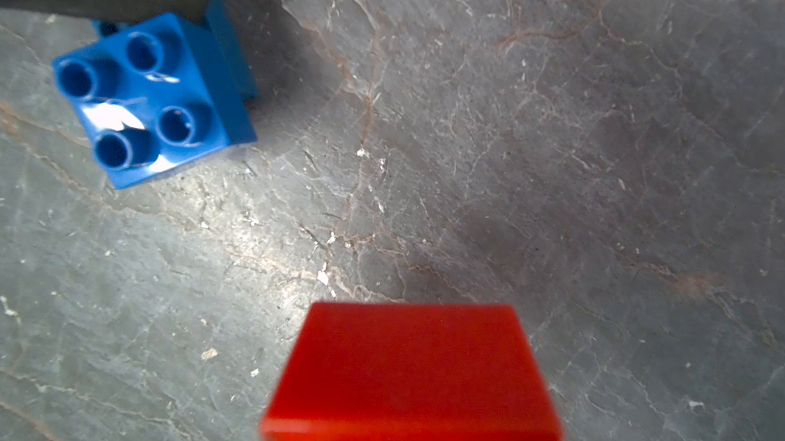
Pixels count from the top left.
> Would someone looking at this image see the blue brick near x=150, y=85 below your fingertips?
No.
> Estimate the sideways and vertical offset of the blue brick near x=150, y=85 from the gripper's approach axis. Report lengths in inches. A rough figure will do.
3 inches to the left; 3 inches up.
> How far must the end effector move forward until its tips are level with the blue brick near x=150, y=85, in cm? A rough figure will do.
3 centimeters.
